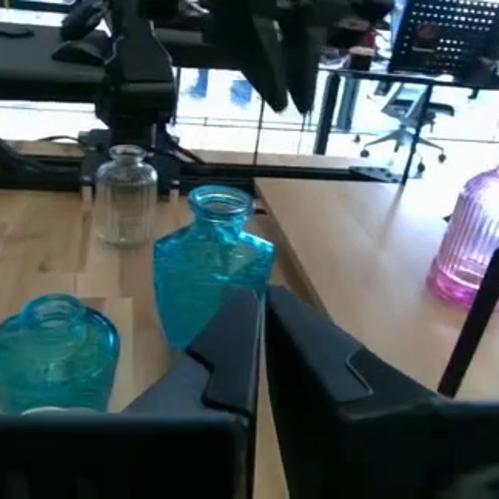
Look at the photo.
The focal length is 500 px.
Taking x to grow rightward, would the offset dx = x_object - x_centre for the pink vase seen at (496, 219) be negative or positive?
Positive.
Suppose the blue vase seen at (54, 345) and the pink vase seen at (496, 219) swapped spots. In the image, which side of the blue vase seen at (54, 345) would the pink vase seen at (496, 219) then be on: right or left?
Left.
